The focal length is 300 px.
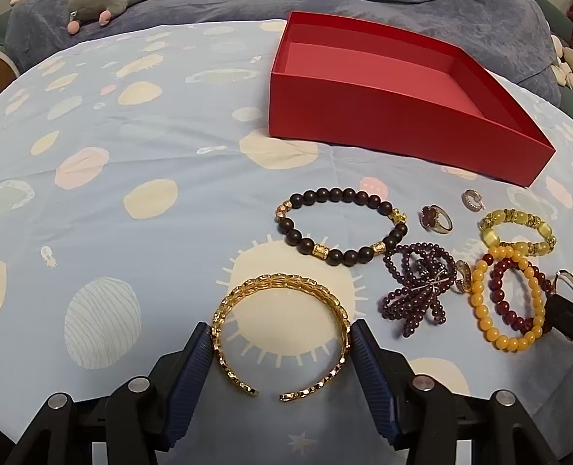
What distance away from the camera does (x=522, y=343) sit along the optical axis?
11.6 centimetres

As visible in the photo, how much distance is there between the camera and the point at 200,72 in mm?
270

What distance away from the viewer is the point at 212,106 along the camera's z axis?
0.745 ft

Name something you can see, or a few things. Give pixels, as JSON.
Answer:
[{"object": "small hoop earring", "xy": [474, 200]}, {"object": "amber-yellow bead bracelet", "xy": [507, 299]}, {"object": "flower ring", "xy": [437, 218]}, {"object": "gold open cuff bangle", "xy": [278, 336]}, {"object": "yellow cat-eye bead bracelet", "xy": [517, 230]}, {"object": "tangled purple bead strand", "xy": [420, 289]}]

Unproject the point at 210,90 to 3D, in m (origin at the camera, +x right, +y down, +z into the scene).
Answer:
(-0.069, -0.131, 0.244)

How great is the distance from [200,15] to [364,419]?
1.005 meters

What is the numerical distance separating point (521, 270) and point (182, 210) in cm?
22.0

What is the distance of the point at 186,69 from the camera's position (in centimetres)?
27.6

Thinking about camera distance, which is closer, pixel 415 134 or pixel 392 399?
pixel 392 399

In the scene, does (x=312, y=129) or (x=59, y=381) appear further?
(x=312, y=129)

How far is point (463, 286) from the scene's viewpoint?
0.452 feet

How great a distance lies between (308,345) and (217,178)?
11.2 cm

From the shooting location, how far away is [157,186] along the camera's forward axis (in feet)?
0.559

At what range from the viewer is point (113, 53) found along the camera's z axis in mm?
336

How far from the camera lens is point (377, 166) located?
19.4 cm

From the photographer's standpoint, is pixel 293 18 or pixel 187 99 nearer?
pixel 187 99

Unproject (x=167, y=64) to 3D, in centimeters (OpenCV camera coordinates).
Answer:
(-13.8, -20.1, 28.8)

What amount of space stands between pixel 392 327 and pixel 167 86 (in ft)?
0.925
